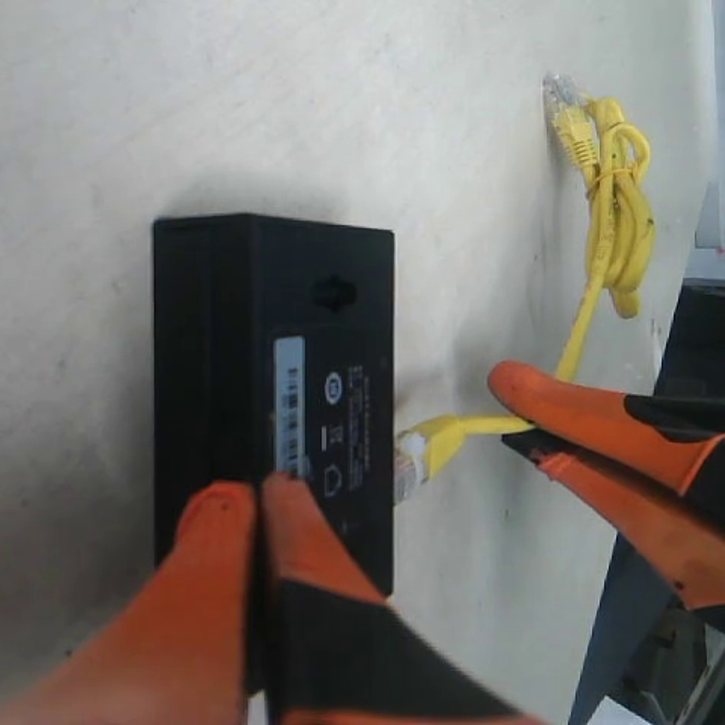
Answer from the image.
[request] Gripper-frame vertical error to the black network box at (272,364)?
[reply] Up: 0.9in
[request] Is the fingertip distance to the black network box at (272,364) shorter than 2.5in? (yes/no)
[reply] Yes
